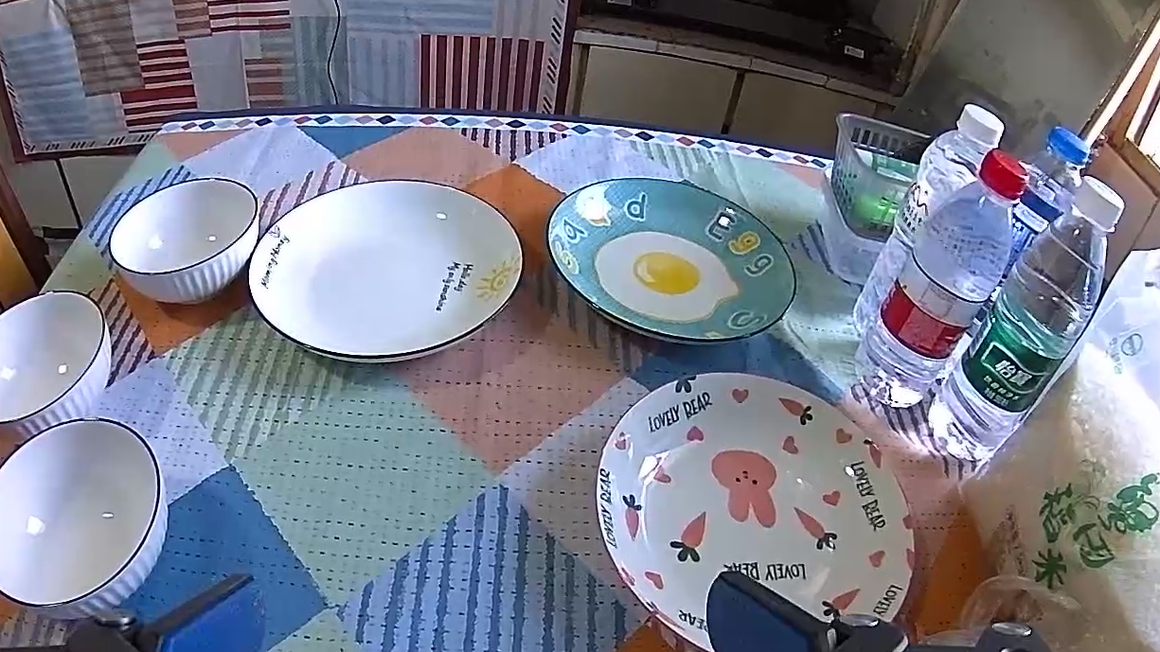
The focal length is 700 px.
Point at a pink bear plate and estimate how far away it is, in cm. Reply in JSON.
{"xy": [756, 502], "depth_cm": 41.3}
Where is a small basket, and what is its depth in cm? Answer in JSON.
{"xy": [874, 183], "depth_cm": 48.3}
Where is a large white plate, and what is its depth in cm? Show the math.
Location: (386, 270)
Edge pixels: (255, 302), (518, 239)
Apparent size = √((518 - 255)² + (302 - 239)²) = 270 px
Physical size ≈ 19.9 cm
Depth = focal length × physical size / apparent size = 700 × 19.9 / 270 = 51.6 cm
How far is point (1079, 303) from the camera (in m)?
0.314
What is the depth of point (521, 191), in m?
0.619
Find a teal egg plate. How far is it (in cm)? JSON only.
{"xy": [670, 260], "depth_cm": 55.3}
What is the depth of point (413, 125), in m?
0.694
